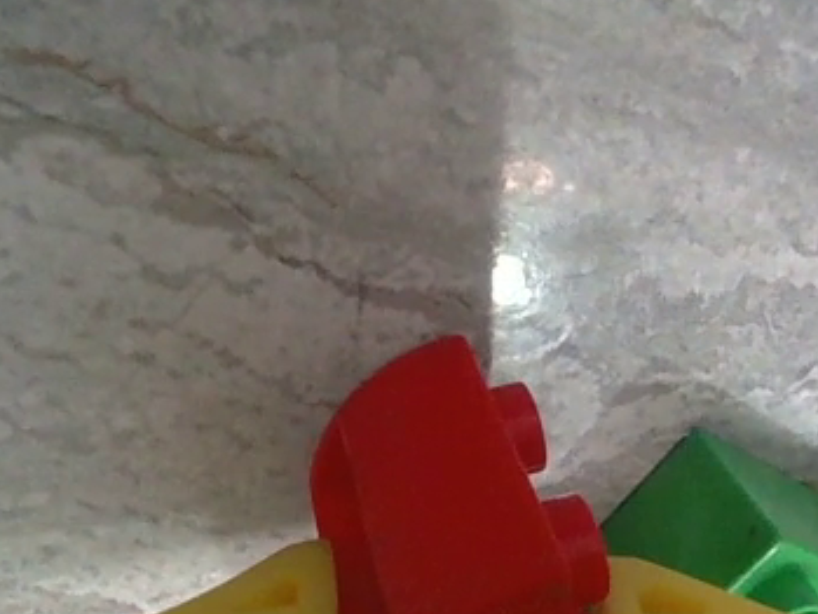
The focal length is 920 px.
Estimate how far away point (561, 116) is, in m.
0.09
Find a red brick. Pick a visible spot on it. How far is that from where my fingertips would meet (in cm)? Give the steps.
Where the fingertips would meet: at (467, 607), depth ≈ 9.3 cm
Red brick: at (439, 542), depth ≈ 7.9 cm
Ahead = object depth − fingertip depth = 7.9 − 9.3 = -1.4 cm
Right of the fingertips ≈ -0.3 cm
Down from the fingertips ≈ -1.1 cm
Straight-line distance = √(ahead² + right² + down²) = √((-1.4)² + (-0.3)² + (-1.1)²) = 1.8 cm
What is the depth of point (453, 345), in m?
0.10
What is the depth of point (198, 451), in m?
0.09
